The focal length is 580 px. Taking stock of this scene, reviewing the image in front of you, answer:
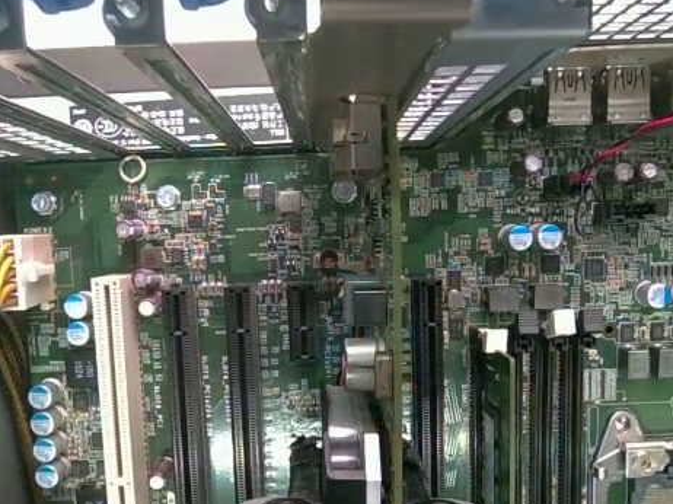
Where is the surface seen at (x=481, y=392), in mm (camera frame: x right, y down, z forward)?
(48, 46, 187)

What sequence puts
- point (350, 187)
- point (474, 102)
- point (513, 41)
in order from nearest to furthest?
1. point (513, 41)
2. point (474, 102)
3. point (350, 187)

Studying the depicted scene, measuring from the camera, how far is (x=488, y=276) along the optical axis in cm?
19.3

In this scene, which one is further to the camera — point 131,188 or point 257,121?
point 131,188

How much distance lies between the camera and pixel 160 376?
192mm

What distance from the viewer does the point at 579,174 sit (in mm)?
175

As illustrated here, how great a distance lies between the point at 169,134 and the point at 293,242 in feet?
0.179

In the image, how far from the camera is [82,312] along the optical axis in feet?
0.603

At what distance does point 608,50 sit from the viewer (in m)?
0.158

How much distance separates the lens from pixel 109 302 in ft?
0.592

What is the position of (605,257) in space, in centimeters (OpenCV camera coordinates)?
(9.0, 0.2, 19.4)

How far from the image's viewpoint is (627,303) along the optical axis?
194 millimetres

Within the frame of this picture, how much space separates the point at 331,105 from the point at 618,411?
0.481ft

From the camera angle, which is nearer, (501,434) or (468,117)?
(468,117)

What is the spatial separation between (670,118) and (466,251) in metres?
0.069

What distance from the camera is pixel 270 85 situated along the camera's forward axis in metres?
0.113
